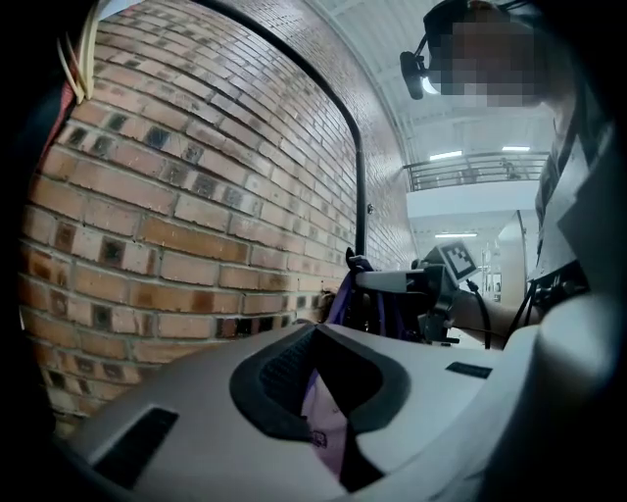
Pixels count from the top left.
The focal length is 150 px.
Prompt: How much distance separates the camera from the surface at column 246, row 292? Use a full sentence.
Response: The surface at column 246, row 292 lies at roughly 34.5 cm from the camera.

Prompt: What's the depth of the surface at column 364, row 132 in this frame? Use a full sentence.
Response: Seen from the camera, the surface at column 364, row 132 lies at a depth of 107.8 cm.

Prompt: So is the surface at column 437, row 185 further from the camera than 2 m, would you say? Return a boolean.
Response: true

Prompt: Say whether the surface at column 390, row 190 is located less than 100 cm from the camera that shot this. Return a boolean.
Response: false

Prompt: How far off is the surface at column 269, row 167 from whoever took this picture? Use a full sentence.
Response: In this image, the depth of the surface at column 269, row 167 is roughly 39.4 cm.

